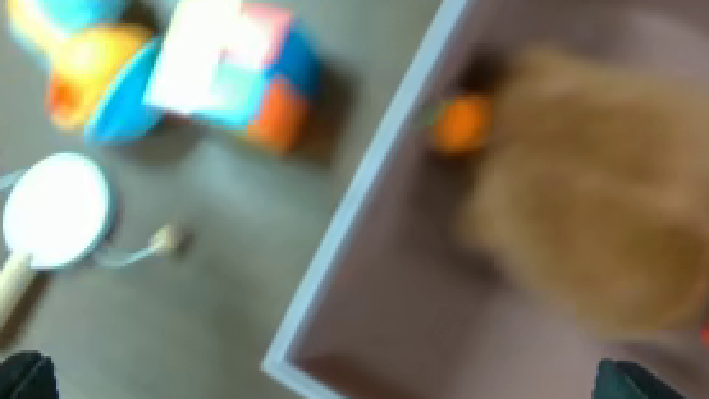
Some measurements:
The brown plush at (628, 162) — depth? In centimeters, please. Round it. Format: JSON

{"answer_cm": 26}

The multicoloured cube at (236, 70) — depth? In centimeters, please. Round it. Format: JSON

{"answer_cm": 34}

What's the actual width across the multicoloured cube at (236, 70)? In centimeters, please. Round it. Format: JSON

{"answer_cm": 7}

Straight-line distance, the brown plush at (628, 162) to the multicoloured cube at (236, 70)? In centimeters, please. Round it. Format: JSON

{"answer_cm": 16}

